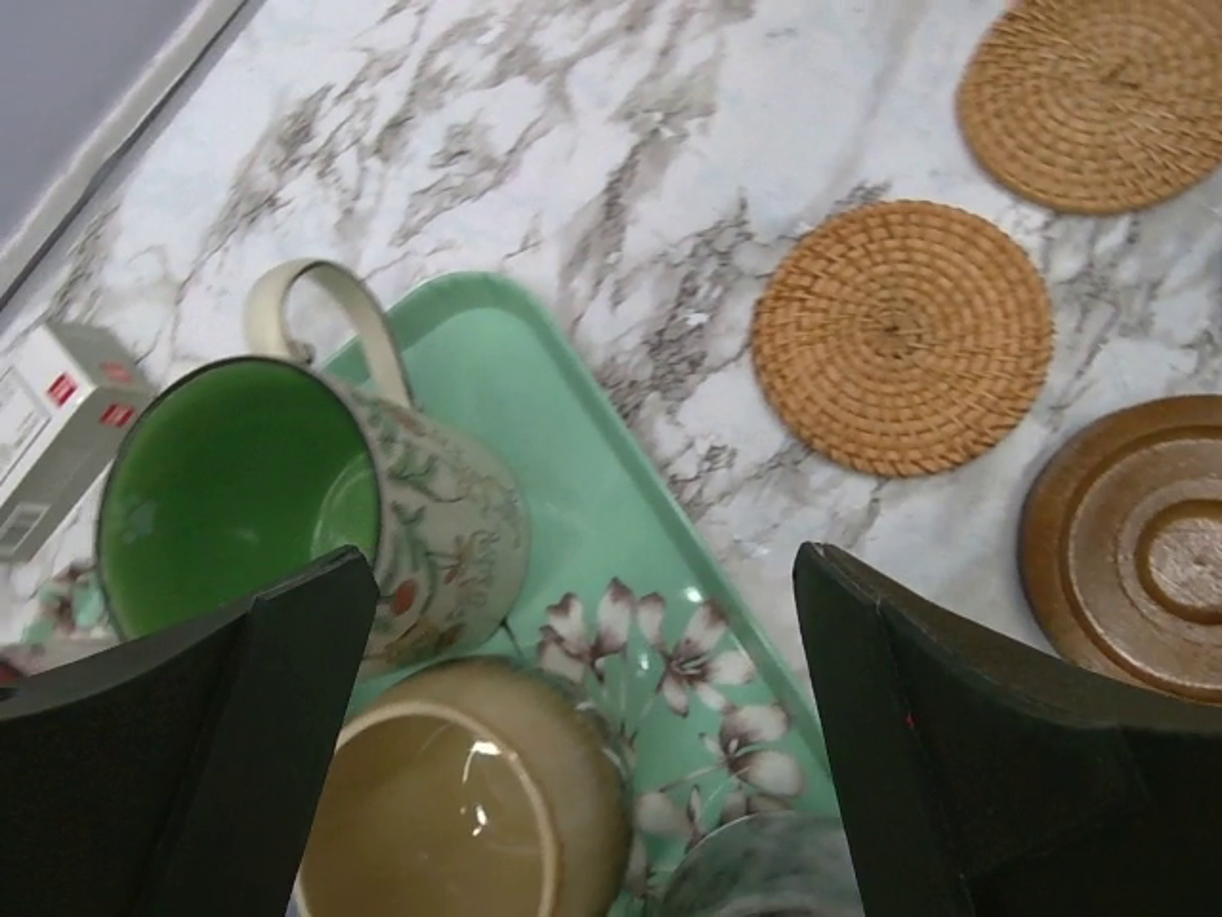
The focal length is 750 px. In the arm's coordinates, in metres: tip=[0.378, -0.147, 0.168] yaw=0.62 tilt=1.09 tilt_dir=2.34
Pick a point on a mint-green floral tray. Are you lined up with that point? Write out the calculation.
Mint-green floral tray: at (631, 612)
Where the gripper would land if lowered vertically: (700, 588)
Gap right in the image ≈ -0.027 m
Gap up in the image ≈ -0.009 m
Image right, in the arm's axes = (cos(yaw), sin(yaw)) = (cos(0.62), sin(0.62)) = (0.814, 0.581)
Image up, in the arm's axes = (-sin(yaw), cos(yaw)) = (-0.581, 0.814)
Move = gap right · image right + gap up · image up = -0.027 · (0.814, 0.581) + (-0.009) · (-0.581, 0.814) = (-0.017, -0.023) m
Goal = tip + move = (0.378, -0.147) + (-0.017, -0.023) = (0.361, -0.170) m
Distance to move = √((-0.017)² + (-0.023)²) = 0.029 m
Lined up (within 0.02 m)? 0.029 ≥ 0.02, so no
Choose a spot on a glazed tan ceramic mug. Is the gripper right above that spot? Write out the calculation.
Glazed tan ceramic mug: at (472, 801)
Where the gripper would land if lowered vertically: (700, 588)
Gap right in the image ≈ -0.086 m
Gap up in the image ≈ -0.080 m
Image right, in the arm's axes = (cos(yaw), sin(yaw)) = (cos(0.62), sin(0.62)) = (0.814, 0.581)
Image up, in the arm's axes = (-sin(yaw), cos(yaw)) = (-0.581, 0.814)
Move = gap right · image right + gap up · image up = -0.086 · (0.814, 0.581) + (-0.080) · (-0.581, 0.814) = (-0.024, -0.115) m
Goal = tip + move = (0.378, -0.147) + (-0.024, -0.115) = (0.354, -0.262) m
Distance to move = √((-0.024)² + (-0.115)²) = 0.117 m
Lined up (within 0.02 m)? 0.117 ≥ 0.02, so no
